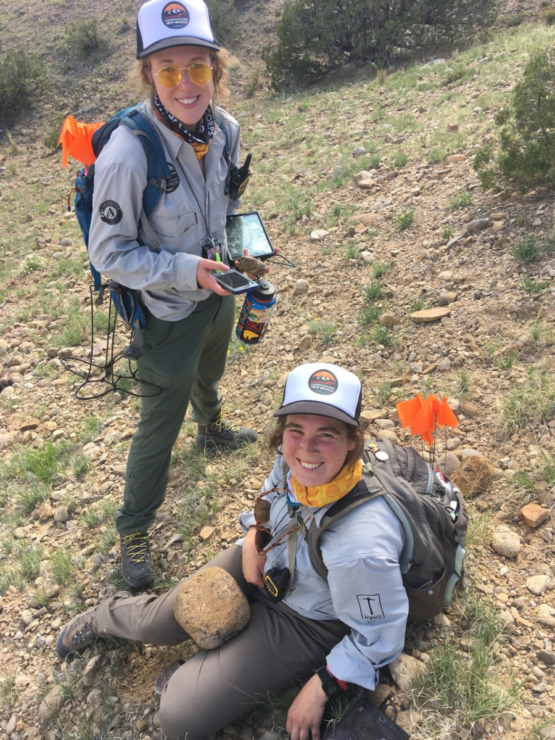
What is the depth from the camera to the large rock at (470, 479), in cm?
301.2
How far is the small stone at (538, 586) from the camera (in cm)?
246.9
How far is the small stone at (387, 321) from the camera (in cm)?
456.2
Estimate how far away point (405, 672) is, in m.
2.236
